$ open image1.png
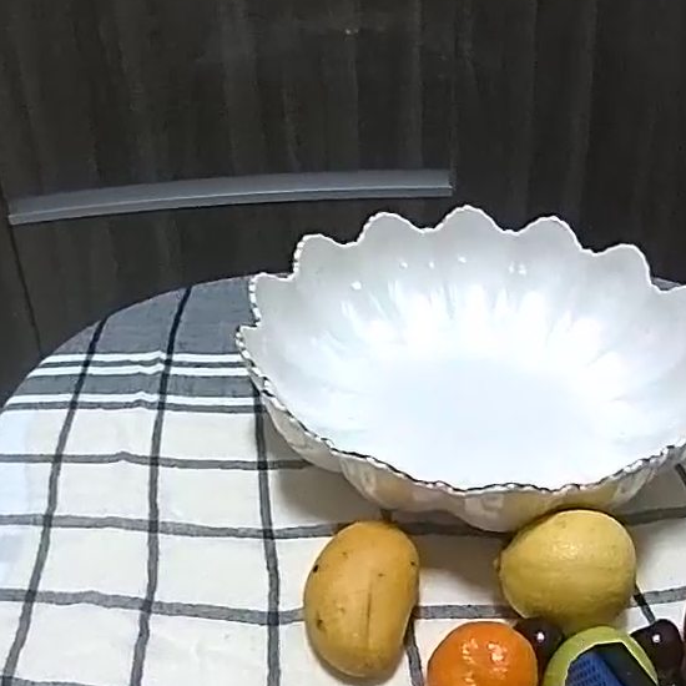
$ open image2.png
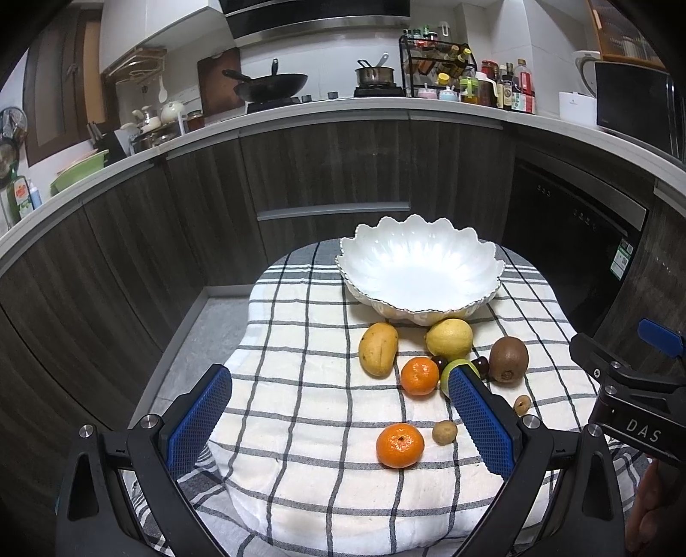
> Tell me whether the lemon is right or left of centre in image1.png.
Right
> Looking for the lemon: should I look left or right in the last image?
Right
